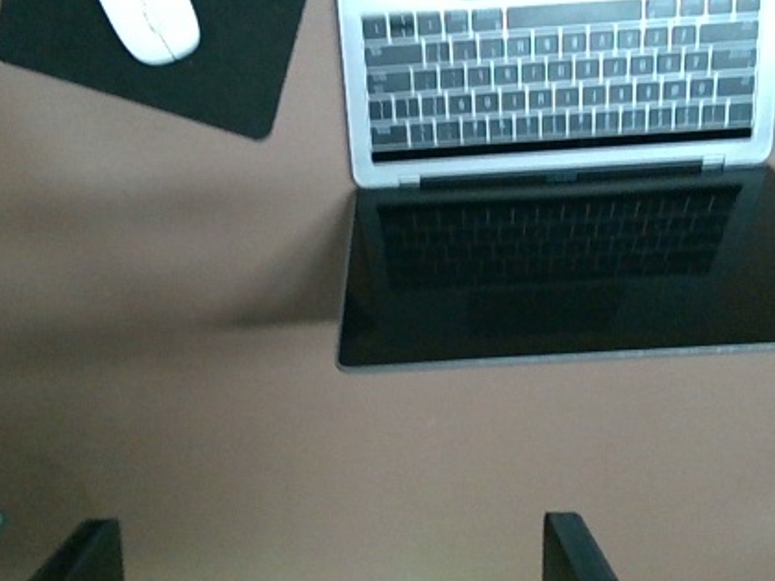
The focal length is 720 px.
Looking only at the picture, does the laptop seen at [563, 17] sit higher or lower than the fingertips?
higher

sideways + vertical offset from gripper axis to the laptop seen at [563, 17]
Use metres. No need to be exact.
0.13 to the right, 0.20 up

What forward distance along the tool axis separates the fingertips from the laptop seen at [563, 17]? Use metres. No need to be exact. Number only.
0.34

